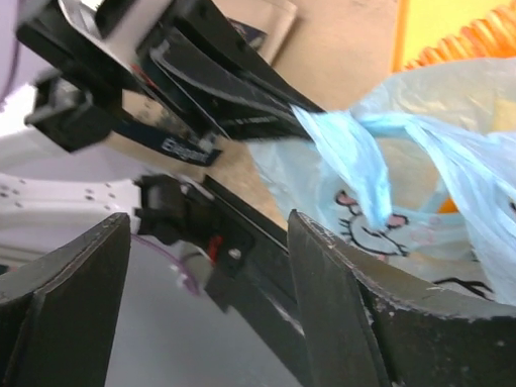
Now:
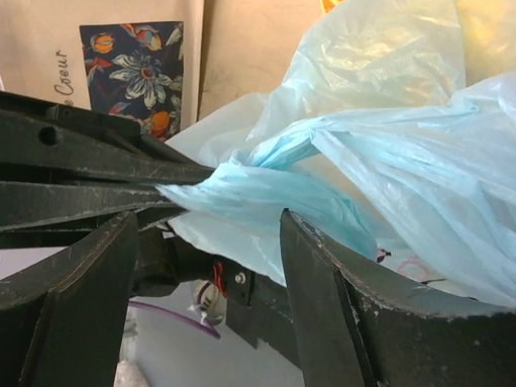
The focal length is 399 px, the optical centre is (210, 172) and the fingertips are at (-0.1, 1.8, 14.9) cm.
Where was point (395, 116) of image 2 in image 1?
[457, 131]
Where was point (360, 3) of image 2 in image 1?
[434, 73]
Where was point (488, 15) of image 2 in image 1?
[510, 117]
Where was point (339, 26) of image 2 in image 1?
[415, 81]
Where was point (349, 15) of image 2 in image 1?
[424, 77]
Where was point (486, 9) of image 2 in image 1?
[510, 113]
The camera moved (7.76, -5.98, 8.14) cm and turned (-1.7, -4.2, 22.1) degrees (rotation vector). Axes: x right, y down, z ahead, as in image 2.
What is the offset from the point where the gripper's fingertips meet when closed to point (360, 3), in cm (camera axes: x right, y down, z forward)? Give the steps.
Match in image 1: (434, 73)
Lens distortion: small
Corrected for the turn = (434, 73) rotated by (1.7, 4.2, -22.1) degrees = (416, -31)
Shift in x = 416 - 360 = 56 px
Pixels from centre = 416 - 210 = 206 px
Depth = (focal length * move right - pixels from centre * move ahead) / shift = (399 * 7.76 - 206 * 8.14) / 56 = (3096.24 - 1676.84) / 56 = 1419.4 / 56 = 25.3 cm
Right of the camera ~ 9.7 cm
Down from the camera ~ -10.9 cm
Offset = (right, down, depth) - fingertips = (9.7, -10.9, 25.3) - (-0.1, 1.8, 14.9) = (9.8, -12.7, 10.4) cm
Between the fingers? no
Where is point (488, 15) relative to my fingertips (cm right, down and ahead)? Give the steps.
Match in image 1: (510, 117)
Lens distortion: small
Corrected for the turn = (510, 117) rotated by (1.7, 4.2, -22.1) degrees = (512, -21)
Shift in y = -21 - 15 = -36 px
Pixels from centre = -21 - 172 = -193 px
Depth = (focal length * move down - pixels from centre * move ahead) / shift = (399 * (-5.98) - (-193) * 8.14) / (-36) = (-2386.02 - (-1571.02)) / (-36) = -815 / (-36) = 22.6 cm
Right of the camera ~ 16.0 cm
Down from the camera ~ -9.0 cm
Offset = (right, down, depth) - fingertips = (16.0, -9.0, 22.6) - (-0.1, 1.8, 14.9) = (16.1, -10.8, 7.7) cm
Between the fingers? no
